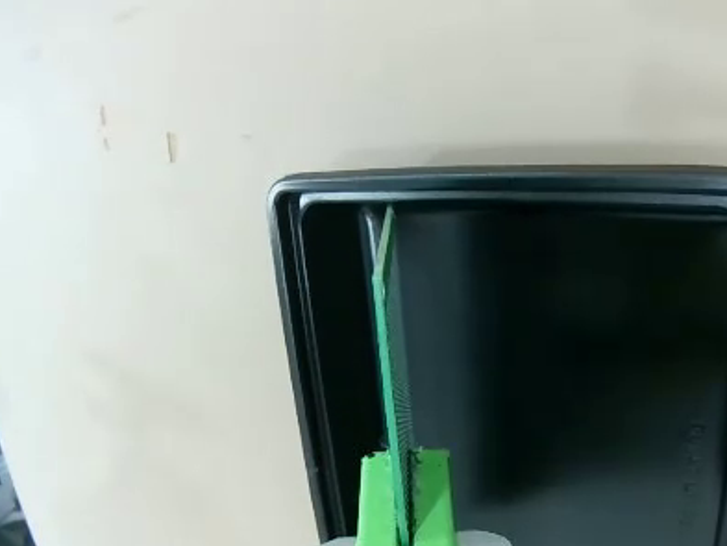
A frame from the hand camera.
**Question:** What distance is there between the spot at pixel column 683, row 545 and the spot at pixel column 550, row 2 (centimeters)?
**Answer:** 15.4

**Question:** What distance is there between the spot at pixel column 285, row 2 and the spot at pixel column 716, row 62 (centimeters)?
**Answer:** 14.1

**Question:** What distance is there between the spot at pixel column 222, row 435 and the spot at pixel column 500, row 104 (centimeters)?
**Answer:** 19.8

**Question:** Which of these is closer to the viewer: the spot at pixel column 500, row 104 or the spot at pixel column 285, row 2?
**Answer:** spot at pixel column 500, row 104

**Question:** From the camera, how far is the spot at pixel column 716, row 62 (centimeters)?
**Answer:** 13.7

**Question:** What's the distance from my viewpoint to the spot at pixel column 550, row 2 (centimeters)?
**Answer:** 16.0

